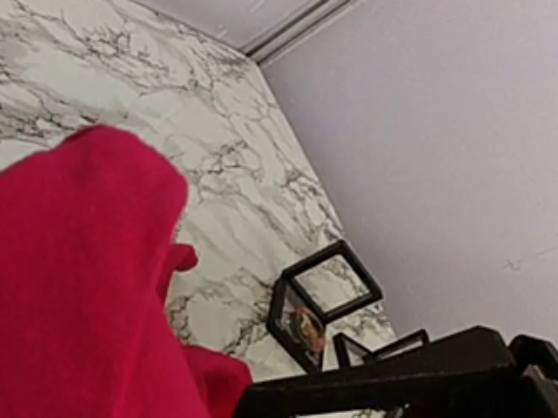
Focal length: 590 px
Q: For my depth test, please say which of point <276, 335> and point <438, 209> is the farther object.
A: It would be point <438, 209>.
Q: Estimate the camera's range to point <194, 354>.
A: Roughly 34.4 centimetres from the viewpoint.
Q: how far is it point <492, 204> to point <438, 209>
A: Straight line: 7.4 centimetres.
Q: Is point <543, 237> farther from the camera than point <100, 239>, or is it the other way around?
A: Looks like point <543, 237>.
